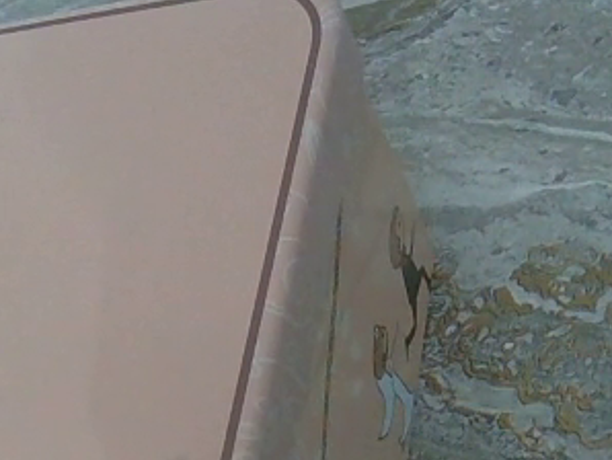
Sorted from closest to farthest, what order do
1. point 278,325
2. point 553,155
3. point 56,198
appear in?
point 278,325 < point 56,198 < point 553,155

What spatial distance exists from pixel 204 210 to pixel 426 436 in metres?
0.088

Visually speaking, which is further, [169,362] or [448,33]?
[448,33]

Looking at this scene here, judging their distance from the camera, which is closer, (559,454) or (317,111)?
(317,111)

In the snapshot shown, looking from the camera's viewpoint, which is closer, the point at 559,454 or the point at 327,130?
the point at 327,130

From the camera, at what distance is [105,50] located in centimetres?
14.6

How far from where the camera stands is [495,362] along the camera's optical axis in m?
0.184

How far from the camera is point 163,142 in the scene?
13.1 cm

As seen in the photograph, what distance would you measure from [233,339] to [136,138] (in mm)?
42

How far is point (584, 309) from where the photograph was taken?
0.602 feet

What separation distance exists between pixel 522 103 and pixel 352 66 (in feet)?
0.296

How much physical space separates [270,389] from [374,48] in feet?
0.511

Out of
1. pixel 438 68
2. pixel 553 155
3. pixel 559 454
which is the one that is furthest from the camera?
pixel 438 68

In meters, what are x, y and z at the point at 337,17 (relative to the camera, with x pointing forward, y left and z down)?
(0.135, -0.005, -0.034)

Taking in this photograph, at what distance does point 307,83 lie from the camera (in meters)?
0.127

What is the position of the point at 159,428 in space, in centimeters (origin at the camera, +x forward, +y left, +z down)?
(10.7, 2.0, 2.7)

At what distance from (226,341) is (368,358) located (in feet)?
0.148

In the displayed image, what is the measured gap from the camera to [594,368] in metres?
0.177

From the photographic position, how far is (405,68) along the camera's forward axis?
0.234m

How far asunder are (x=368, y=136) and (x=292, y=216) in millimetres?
36

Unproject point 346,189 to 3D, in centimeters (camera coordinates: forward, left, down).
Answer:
(13.4, -0.6, -0.6)

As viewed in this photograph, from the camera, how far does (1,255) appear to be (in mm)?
131

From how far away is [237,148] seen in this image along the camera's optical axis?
12.5 cm
